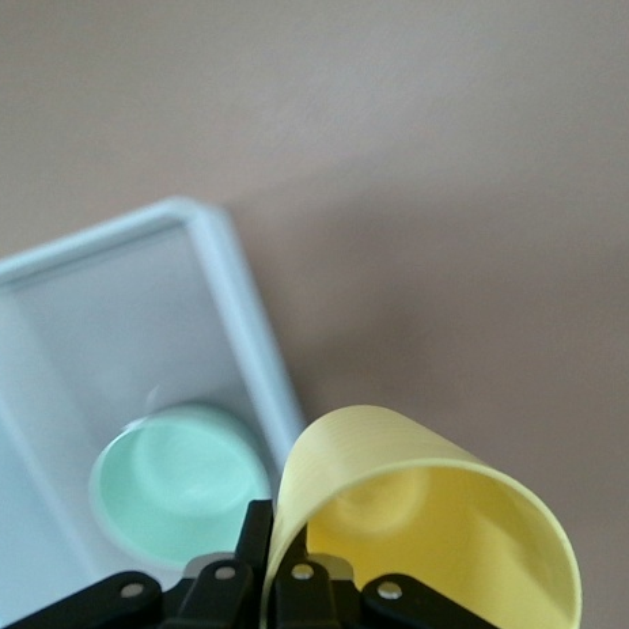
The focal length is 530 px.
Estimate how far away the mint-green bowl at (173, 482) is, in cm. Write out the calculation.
Real span: about 12.1 cm
Edge pixels: (97, 519), (258, 456)
Apparent span = sqrt((258 - 97)^2 + (519 - 456)^2) = 173 px
Distance = focal length * real span / apparent span = 530 * 12.1 / 173 = 37.1 cm
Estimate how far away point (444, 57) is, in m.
0.314
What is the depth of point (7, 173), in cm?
34.3
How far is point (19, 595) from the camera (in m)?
0.418
